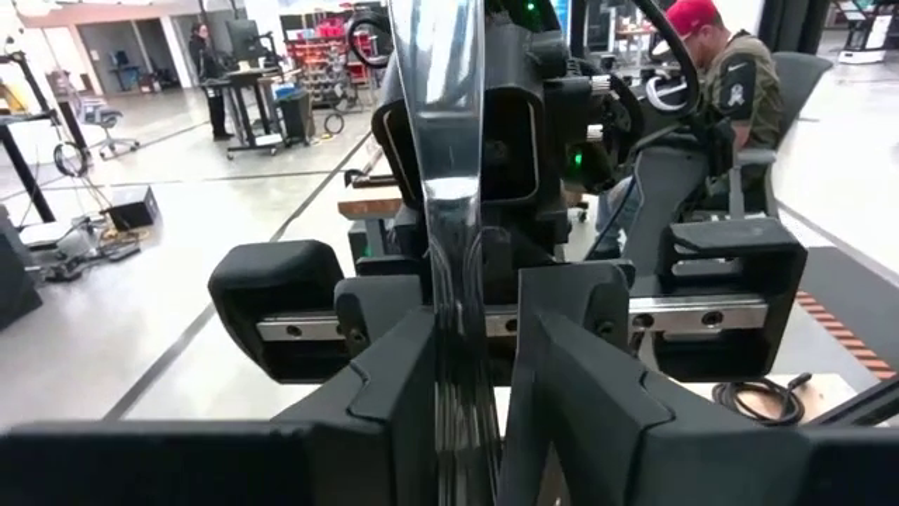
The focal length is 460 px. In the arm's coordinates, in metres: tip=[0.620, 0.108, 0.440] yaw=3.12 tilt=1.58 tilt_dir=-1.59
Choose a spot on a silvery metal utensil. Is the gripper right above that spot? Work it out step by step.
Silvery metal utensil: at (450, 253)
Where the gripper would land: (494, 336)
Error right in the picture ≈ -0.009 m
Error up in the picture ≈ 0.003 m
Picture right, in the arm's axes = (cos(yaw), sin(yaw)) = (cos(3.12), sin(3.12)) = (-1.000, 0.022)
Picture up, in the arm's axes = (-sin(yaw), cos(yaw)) = (-0.022, -1.000)
Move = error right · picture right + error up · picture up = -0.009 · (-1.000, 0.022) + 0.003 · (-0.022, -1.000) = (0.009, -0.003) m
New position = tip + move = (0.620, 0.108) + (0.009, -0.003) = (0.629, 0.105) m
Distance to move = √(0.009² + (-0.003)²) = 0.009 m
Lined up (within 0.02 m)? 0.009 < 0.02, so yes
